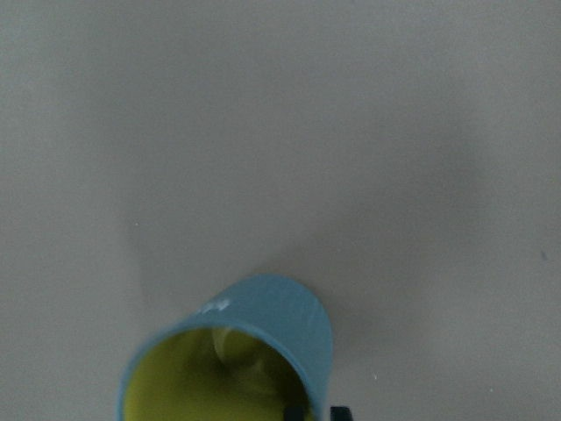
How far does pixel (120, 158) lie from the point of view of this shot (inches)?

It's about 10.7 in away.

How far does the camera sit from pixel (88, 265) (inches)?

Its depth is about 10.9 in.

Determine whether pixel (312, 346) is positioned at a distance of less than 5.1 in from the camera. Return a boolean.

false

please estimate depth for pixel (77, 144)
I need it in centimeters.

About 27.8 cm.

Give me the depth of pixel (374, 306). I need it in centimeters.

I'd say 23.5 cm.

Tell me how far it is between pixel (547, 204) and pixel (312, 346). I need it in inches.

Around 5.7 in.

